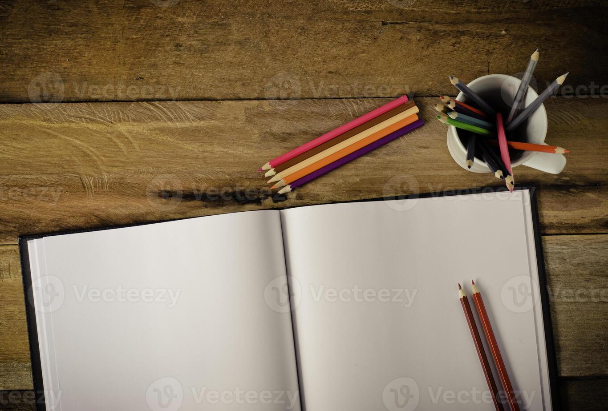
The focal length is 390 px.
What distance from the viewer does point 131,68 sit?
0.60 meters

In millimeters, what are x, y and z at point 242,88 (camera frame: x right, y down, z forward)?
(-96, -182, 602)

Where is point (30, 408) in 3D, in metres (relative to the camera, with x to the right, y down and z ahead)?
(-0.41, 0.30, 0.58)

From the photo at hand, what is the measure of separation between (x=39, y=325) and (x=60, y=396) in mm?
105

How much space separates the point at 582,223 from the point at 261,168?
50 centimetres

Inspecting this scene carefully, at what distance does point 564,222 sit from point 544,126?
0.62 feet

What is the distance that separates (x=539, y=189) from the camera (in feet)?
1.91

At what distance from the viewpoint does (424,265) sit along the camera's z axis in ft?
1.86

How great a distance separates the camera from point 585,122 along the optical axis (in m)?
0.59

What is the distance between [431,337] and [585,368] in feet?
0.79

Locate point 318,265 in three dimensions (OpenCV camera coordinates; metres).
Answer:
(0.02, 0.09, 0.55)

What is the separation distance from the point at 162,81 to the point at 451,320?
0.57m

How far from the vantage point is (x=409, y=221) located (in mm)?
569

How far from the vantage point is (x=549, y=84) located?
60cm

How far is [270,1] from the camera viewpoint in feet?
1.99

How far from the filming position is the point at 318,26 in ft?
1.99

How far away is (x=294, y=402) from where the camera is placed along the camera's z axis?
539 millimetres

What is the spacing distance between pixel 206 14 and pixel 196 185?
0.88 ft
